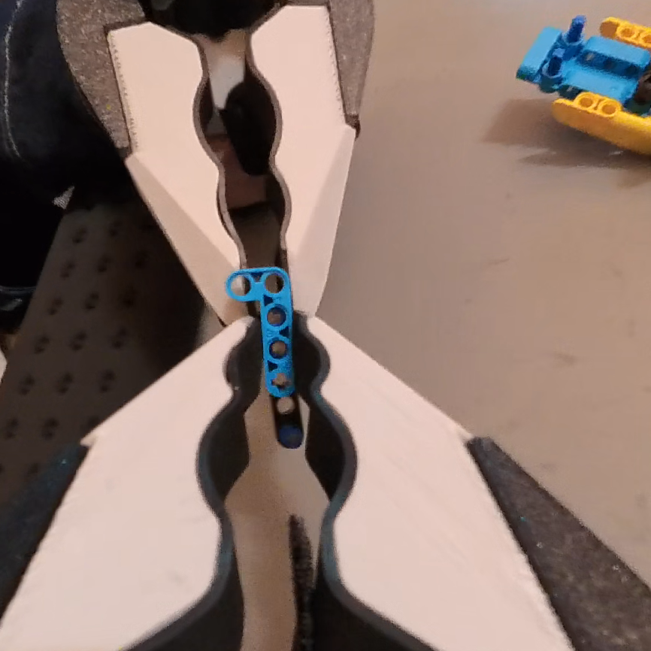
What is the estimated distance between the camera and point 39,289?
30.1 cm

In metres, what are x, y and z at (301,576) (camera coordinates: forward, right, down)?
(0.197, -0.009, 0.086)

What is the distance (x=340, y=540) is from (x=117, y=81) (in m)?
0.149

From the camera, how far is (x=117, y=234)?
299mm

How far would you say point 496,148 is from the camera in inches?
10.45

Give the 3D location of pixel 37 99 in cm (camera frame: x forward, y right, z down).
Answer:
(29.4, -13.9, -10.6)

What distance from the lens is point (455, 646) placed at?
0.207 ft

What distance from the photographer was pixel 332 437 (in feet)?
0.324

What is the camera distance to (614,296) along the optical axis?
0.213 metres

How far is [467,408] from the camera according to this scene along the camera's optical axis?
210mm

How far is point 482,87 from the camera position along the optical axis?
287 mm

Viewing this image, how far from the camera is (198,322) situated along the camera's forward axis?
27.6 centimetres

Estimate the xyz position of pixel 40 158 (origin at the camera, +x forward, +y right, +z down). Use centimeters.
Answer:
(30.4, -14.4, -8.2)
